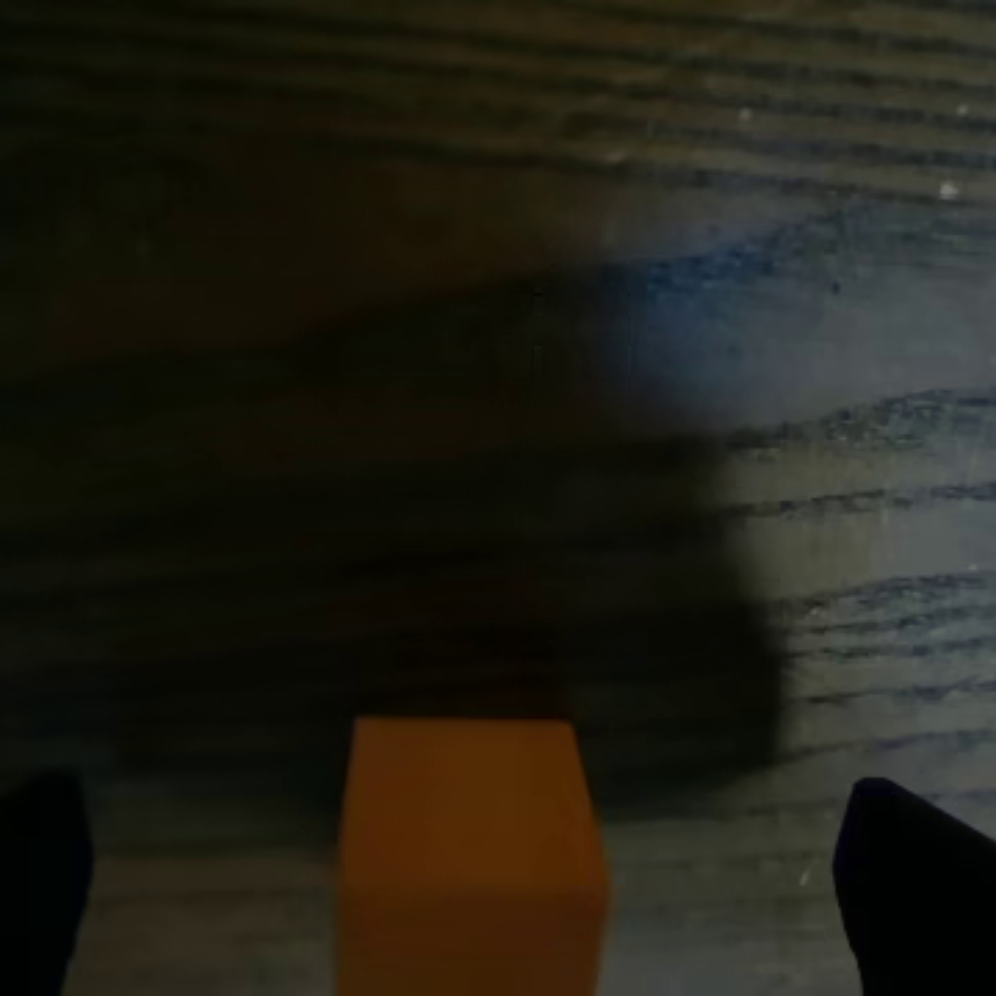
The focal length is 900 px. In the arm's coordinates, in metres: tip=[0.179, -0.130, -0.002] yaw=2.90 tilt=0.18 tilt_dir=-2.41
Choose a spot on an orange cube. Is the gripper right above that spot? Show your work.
Orange cube: at (468, 847)
Going straight down, the gripper lands at: (452, 831)
Gap right in the image ≈ 0.001 m
Gap up in the image ≈ 0.003 m
Image right, in the arm's axes = (cos(yaw), sin(yaw)) = (cos(2.90), sin(2.90)) = (-0.971, 0.239)
Image up, in the arm's axes = (-sin(yaw), cos(yaw)) = (-0.239, -0.971)
Move = gap right * image right + gap up * image up = 0.001 * (-0.971, 0.239) + 0.003 * (-0.239, -0.971) = (-0.002, -0.003) m
New position = tip + move = (0.179, -0.130) + (-0.002, -0.003) = (0.177, -0.133) m
Distance to move = sqrt((-0.002)^2 + (-0.003)^2) = 0.004 m
Lined up (within 0.02 m)? 0.004 < 0.02, so yes
